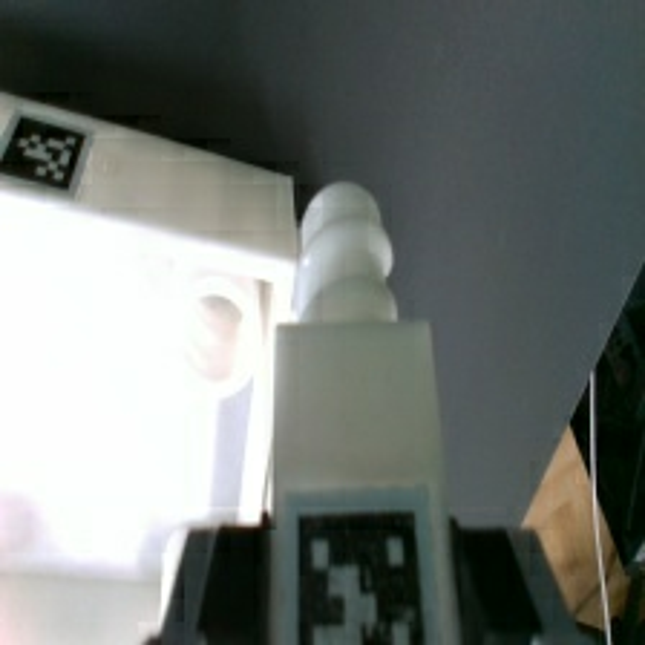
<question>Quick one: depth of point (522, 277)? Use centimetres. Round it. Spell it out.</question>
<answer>twenty-one centimetres</answer>
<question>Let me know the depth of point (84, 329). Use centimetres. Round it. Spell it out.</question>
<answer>nineteen centimetres</answer>
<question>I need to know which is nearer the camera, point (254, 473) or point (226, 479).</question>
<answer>point (254, 473)</answer>
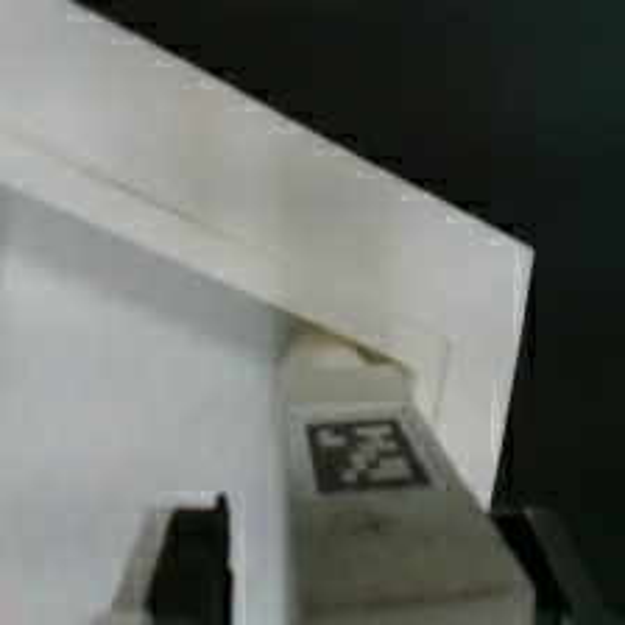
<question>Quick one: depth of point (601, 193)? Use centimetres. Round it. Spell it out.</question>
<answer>sixteen centimetres</answer>
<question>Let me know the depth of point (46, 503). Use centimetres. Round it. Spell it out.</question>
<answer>fourteen centimetres</answer>
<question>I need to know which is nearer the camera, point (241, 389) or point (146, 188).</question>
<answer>point (146, 188)</answer>
